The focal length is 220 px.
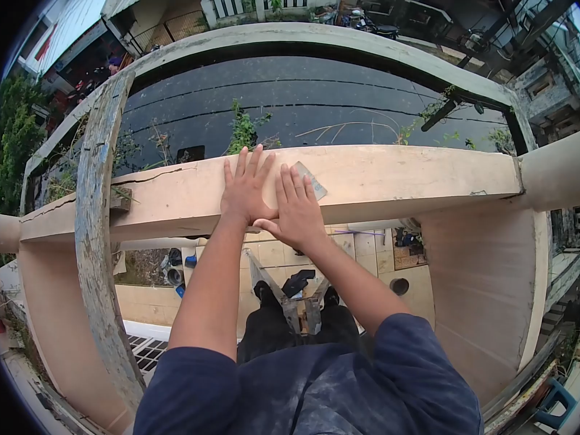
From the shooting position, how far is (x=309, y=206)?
466 mm

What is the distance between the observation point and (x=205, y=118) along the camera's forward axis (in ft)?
2.810

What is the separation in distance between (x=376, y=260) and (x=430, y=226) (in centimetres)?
264.2

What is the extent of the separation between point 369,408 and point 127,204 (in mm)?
670

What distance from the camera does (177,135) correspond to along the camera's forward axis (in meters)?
0.855

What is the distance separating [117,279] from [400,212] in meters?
5.319

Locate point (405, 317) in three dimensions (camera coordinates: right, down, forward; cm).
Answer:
(20.4, 18.2, 33.1)

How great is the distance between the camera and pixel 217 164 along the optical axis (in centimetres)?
50.5

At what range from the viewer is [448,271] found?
1.077m

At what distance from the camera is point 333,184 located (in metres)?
0.485

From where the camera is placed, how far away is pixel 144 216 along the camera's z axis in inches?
19.21

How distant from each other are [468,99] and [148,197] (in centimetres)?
148.0

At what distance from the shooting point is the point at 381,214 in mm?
1855

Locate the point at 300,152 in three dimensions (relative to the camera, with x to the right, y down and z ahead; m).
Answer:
(0.022, -0.151, 0.501)

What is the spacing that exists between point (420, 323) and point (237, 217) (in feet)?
1.292

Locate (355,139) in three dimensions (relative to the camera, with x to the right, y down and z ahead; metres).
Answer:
(0.259, -0.317, 0.833)

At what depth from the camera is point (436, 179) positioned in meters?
0.481

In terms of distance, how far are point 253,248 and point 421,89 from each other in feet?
10.982
